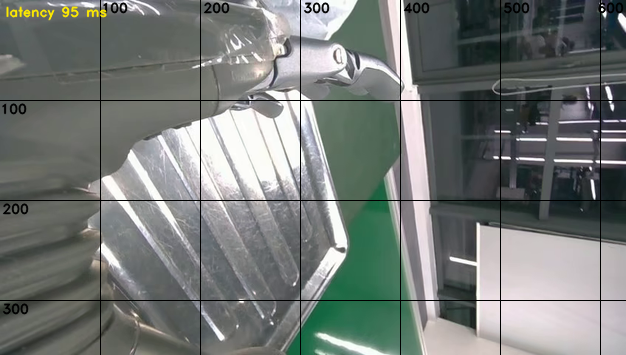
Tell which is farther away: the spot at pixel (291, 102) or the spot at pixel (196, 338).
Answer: spot at pixel (291, 102)
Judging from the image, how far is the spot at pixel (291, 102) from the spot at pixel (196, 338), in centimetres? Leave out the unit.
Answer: 22.6
